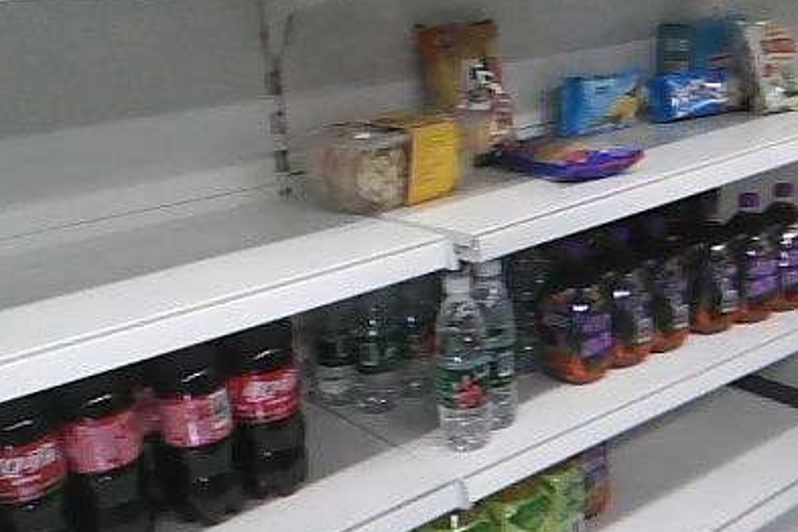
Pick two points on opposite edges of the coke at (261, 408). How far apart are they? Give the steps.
Physical size ~ 6.9 cm
Opposite edges: (235, 412), (297, 405)
Size in the image = sqrt((297 - 235)**2 + (412 - 405)**2) = 62 px
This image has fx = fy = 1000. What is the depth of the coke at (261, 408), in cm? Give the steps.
Depth = focal length * physical size / size in the image = 1000 * 6.9 / 62 = 111.3 cm
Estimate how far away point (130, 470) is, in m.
1.055
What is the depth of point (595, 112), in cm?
154.6
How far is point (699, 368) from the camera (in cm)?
145.6
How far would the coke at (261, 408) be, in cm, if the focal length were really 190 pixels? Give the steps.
Depth = focal length * physical size / size in the image = 190 * 6.9 / 62 = 21.1 cm
